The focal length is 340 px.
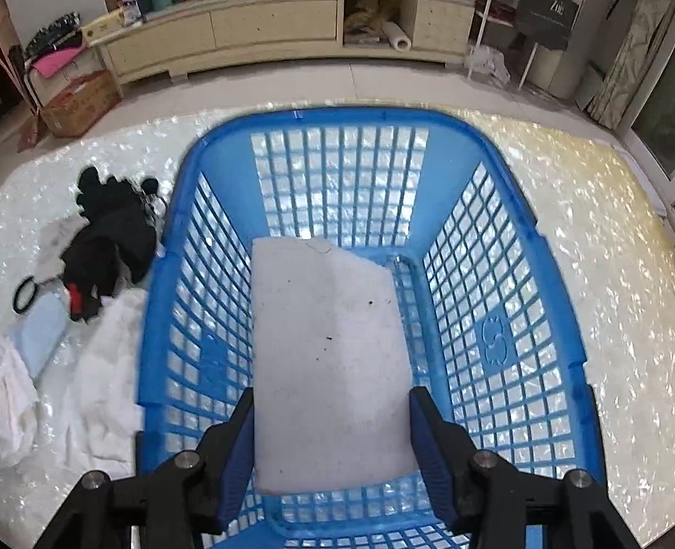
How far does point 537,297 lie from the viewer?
5.42 inches

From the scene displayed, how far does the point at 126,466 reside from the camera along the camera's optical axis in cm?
18.2

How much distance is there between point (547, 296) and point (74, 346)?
1.194 feet

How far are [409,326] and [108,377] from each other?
244 mm

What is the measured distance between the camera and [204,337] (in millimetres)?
152

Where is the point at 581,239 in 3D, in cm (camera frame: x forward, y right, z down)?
(30.9, 27.8, -4.8)

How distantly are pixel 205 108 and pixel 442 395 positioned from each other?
135.5 centimetres

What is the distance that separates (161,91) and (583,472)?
5.856 feet

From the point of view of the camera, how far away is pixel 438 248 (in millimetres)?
241

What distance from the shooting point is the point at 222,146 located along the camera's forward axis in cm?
18.3

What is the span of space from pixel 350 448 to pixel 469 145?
6.77 inches

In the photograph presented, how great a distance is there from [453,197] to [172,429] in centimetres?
20.3

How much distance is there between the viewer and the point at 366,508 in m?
0.183

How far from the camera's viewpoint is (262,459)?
9.3cm

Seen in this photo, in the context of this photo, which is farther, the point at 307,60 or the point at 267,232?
the point at 307,60

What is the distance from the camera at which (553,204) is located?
13.12 inches

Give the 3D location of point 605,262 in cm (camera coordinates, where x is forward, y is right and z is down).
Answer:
(29.5, 30.9, -2.3)

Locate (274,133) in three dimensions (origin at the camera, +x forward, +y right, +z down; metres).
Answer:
(0.191, -0.038, -0.087)

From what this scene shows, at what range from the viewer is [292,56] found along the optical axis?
130.2cm

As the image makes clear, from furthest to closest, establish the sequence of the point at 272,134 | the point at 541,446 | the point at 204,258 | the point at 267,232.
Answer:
the point at 267,232 → the point at 272,134 → the point at 204,258 → the point at 541,446

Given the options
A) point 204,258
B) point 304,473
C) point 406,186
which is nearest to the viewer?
point 304,473

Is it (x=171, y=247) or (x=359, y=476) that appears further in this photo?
(x=171, y=247)

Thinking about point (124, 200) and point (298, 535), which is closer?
point (298, 535)
